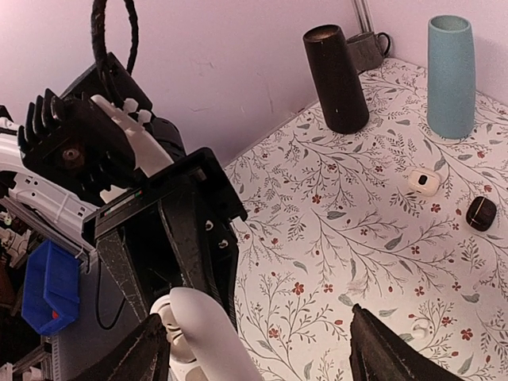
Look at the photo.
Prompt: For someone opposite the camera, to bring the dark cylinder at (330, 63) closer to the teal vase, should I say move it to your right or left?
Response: Left

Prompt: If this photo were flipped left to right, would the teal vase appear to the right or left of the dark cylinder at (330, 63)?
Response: Left

